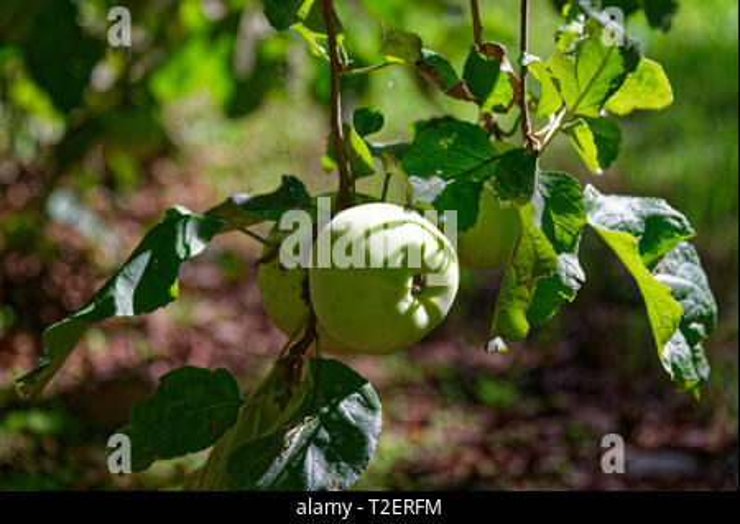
Question: Does a 3 centimetres opening suffice to grasp the green apple @ column 382, row 278 across its width? Yes or no?
Answer: No

Question: Q: distance between the green apple @ column 382, row 278 and the shaded leaf @ column 129, row 288? Answer in centimeters.
Answer: 11.9

